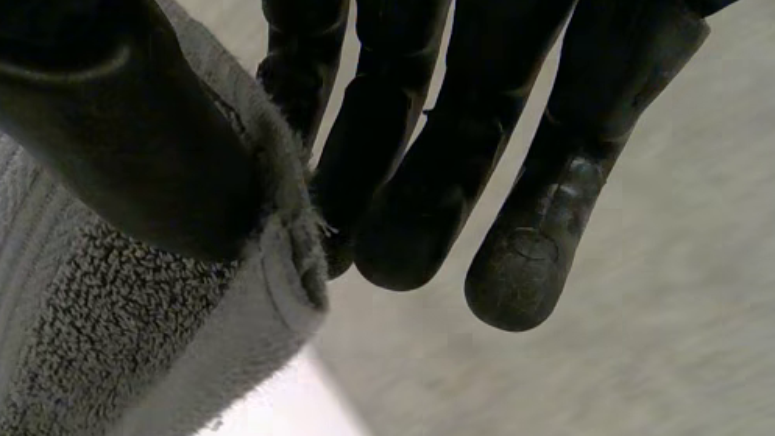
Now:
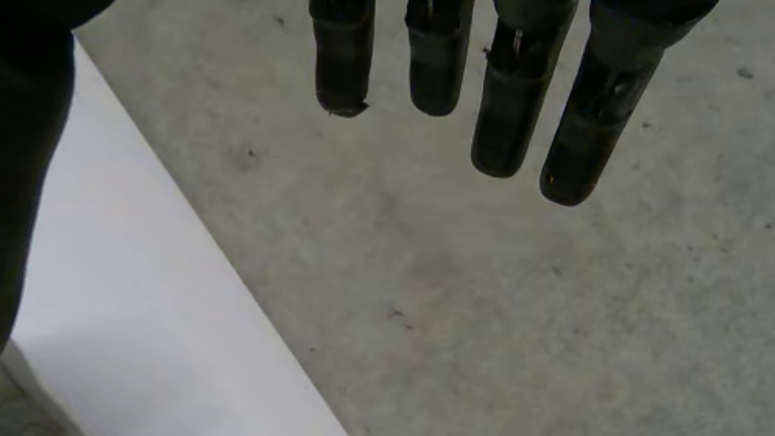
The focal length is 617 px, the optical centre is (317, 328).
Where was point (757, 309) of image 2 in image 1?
[748, 378]
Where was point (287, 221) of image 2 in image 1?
[343, 309]
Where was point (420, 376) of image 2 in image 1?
[456, 434]
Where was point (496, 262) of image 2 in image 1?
[514, 340]
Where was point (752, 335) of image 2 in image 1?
[746, 402]
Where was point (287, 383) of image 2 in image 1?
out of view
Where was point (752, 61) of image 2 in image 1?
[721, 170]
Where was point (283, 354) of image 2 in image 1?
[341, 416]
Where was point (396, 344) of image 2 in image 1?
[435, 408]
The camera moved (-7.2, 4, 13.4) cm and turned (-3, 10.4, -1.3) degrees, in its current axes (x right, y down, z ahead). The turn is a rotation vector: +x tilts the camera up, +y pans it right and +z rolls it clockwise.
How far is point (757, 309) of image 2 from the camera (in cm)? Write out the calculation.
Same point in image 1: (748, 378)
Lens distortion: small
Corrected for the turn = (748, 378) rotated by (3, -10.4, 1.3) degrees = (597, 350)
Disparity in x = 597 − 757 = -160 px
Pixels from centre = 597 − 317 = 280 px
Depth = (focal length × move right − pixels from centre × move ahead) ÷ disparity = (617 × (-7.2) − 280 × 13.4) ÷ (-160) = (-4442.4 − 3752) ÷ (-160) = -8194.4 ÷ (-160) = 51.2 cm
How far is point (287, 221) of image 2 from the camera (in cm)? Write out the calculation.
Same point in image 1: (343, 309)
Lens distortion: small
Corrected for the turn = (343, 309) rotated by (3, -10.4, 1.3) degrees = (231, 276)
Disparity in x = 231 − 287 = -56 px
Pixels from centre = 231 − 317 = -86 px
Depth = (focal length × move right − pixels from centre × move ahead) ÷ disparity = (617 × (-7.2) − (-86) × 13.4) ÷ (-56) = (-4442.4 − (-1152.4)) ÷ (-56) = -3290 ÷ (-56) = 58.8 cm
